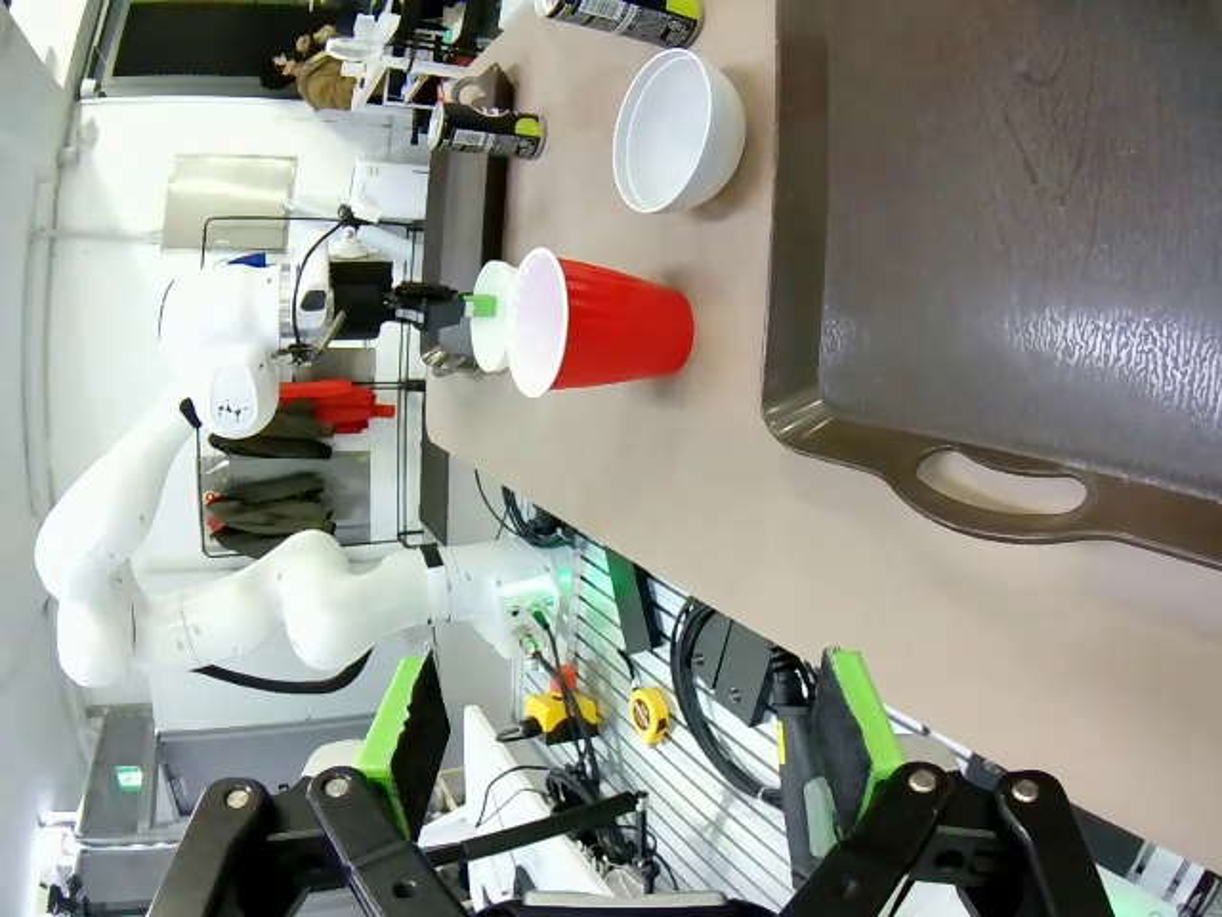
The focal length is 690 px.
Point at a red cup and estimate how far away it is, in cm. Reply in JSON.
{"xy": [587, 325], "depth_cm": 41.3}
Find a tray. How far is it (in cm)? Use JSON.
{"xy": [1007, 195], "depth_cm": 25.3}
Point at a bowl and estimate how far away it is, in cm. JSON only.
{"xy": [680, 125], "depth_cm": 45.5}
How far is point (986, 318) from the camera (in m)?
0.272
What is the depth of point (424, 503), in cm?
456.2
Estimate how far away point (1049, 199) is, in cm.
23.5
